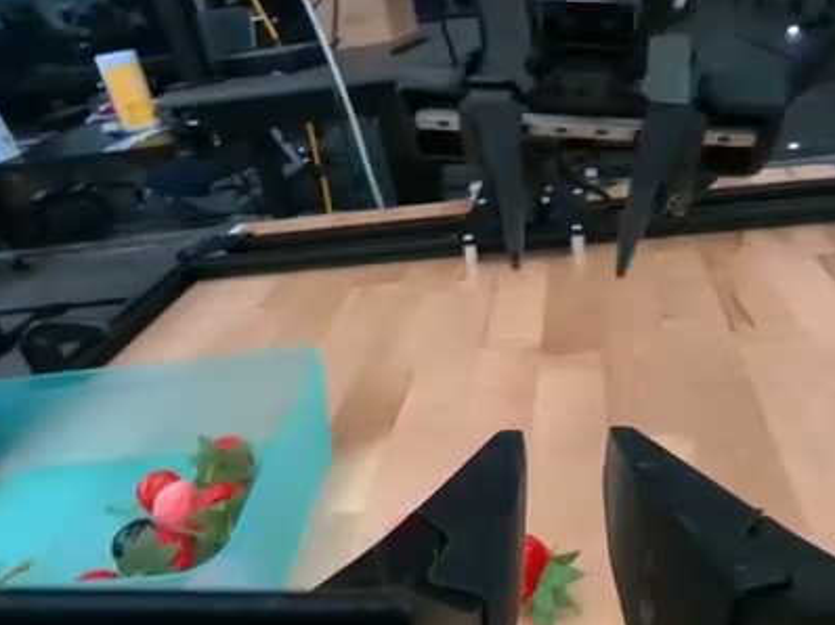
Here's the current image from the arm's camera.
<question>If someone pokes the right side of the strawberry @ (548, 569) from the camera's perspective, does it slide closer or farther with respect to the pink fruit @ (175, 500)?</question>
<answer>closer</answer>
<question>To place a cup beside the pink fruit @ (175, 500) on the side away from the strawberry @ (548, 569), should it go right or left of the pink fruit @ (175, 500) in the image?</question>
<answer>left</answer>
